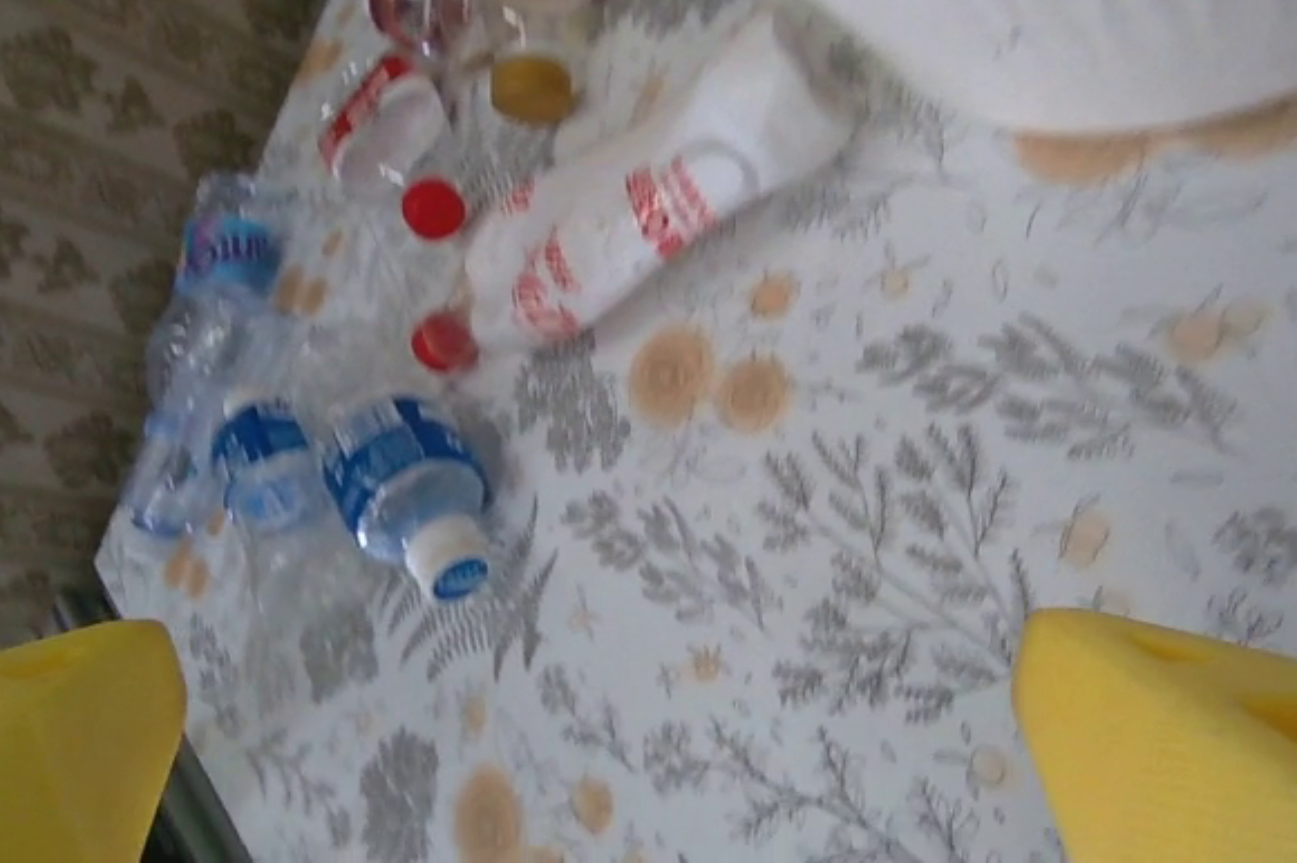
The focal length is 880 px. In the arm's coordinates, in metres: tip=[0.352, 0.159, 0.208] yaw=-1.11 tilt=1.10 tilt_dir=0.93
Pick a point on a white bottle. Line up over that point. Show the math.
White bottle: at (553, 258)
Where the gripper would land: (1093, 715)
Error right in the image ≈ -0.147 m
Error up in the image ≈ 0.180 m
Image right, in the arm's axes = (cos(yaw), sin(yaw)) = (cos(-1.11), sin(-1.11)) = (0.445, -0.896)
Image up, in the arm's axes = (-sin(yaw), cos(yaw)) = (0.896, 0.445)
Move = error right · image right + error up · image up = -0.147 · (0.445, -0.896) + 0.180 · (0.896, 0.445) = (0.096, 0.212) m
Target = tip + move = (0.352, 0.159) + (0.096, 0.212) = (0.448, 0.371) m
Length of the move = √(0.096² + 0.212²) = 0.233 m
Lined up already (within 0.02 m)? 0.233 ≥ 0.02, so no
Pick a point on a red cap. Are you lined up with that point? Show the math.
Red cap: at (434, 209)
Where the gripper would land: (1093, 715)
Error right in the image ≈ -0.242 m
Error up in the image ≈ 0.256 m
Image right, in the arm's axes = (cos(yaw), sin(yaw)) = (cos(-1.11), sin(-1.11)) = (0.445, -0.896)
Image up, in the arm's axes = (-sin(yaw), cos(yaw)) = (0.896, 0.445)
Move = error right · image right + error up · image up = -0.242 · (0.445, -0.896) + 0.256 · (0.896, 0.445) = (0.122, 0.331) m
Target = tip + move = (0.352, 0.159) + (0.122, 0.331) = (0.474, 0.490) m
Length of the move = √(0.122² + 0.331²) = 0.353 m
Lined up (within 0.02 m)? 0.353 ≥ 0.02, so no
